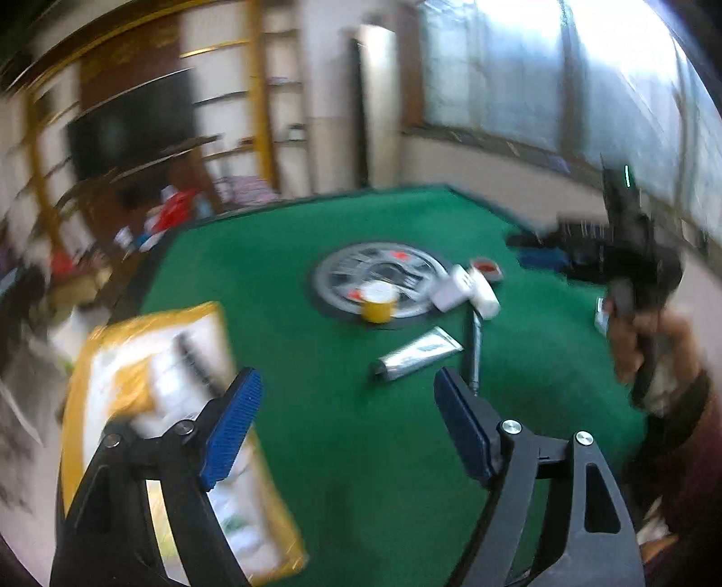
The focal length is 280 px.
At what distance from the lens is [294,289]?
1.269 ft

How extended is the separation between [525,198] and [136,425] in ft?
5.226

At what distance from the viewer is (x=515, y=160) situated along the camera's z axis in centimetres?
112.3

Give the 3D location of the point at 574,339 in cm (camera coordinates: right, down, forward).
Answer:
(29.4, 5.4, 26.9)

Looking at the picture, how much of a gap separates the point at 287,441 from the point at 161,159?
2.238m

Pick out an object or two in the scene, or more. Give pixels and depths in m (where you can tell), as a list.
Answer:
- silver tube [418,352]: 0.265 m
- yellow-rimmed tray [72,407]
- dark pen [474,348]: 0.271 m

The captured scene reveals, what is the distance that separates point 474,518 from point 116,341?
0.409 m

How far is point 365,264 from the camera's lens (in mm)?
428

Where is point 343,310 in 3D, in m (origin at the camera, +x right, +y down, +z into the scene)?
(-0.005, 0.015, 0.344)

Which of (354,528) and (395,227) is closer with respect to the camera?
(354,528)

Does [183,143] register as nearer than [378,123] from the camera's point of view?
Yes

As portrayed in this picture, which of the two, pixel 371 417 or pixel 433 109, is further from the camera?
pixel 433 109

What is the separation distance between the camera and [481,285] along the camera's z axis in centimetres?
31.3

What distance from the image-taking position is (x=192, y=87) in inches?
52.45

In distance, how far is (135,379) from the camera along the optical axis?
21.1 centimetres

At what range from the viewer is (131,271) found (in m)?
0.934

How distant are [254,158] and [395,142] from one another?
1.111 meters

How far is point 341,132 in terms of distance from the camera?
2.056m
